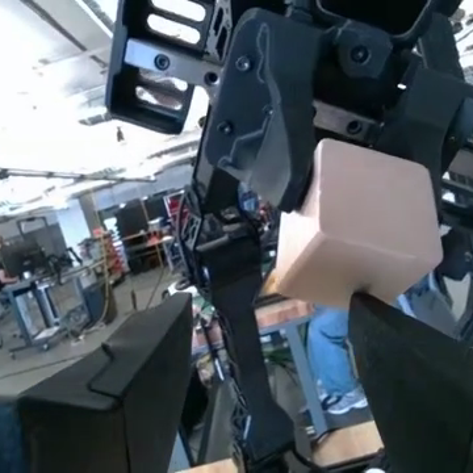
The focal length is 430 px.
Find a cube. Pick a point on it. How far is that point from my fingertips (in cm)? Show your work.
Where the fingertips would meet: pixel (279, 314), depth ≈ 11.0 cm
Cube: pixel (359, 225), depth ≈ 9.6 cm
Ahead = object depth - fingertip depth = 9.6 - 11.0 = -1.4 cm
Right of the fingertips ≈ 1.7 cm
Down from the fingertips ≈ -2.2 cm
Total distance = √(ahead² + right² + down²) = √((-1.4)² + 1.7² + (-2.2)²) = 3.1 cm
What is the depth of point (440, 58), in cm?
17.7
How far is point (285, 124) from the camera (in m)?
0.123
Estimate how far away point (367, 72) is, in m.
0.162
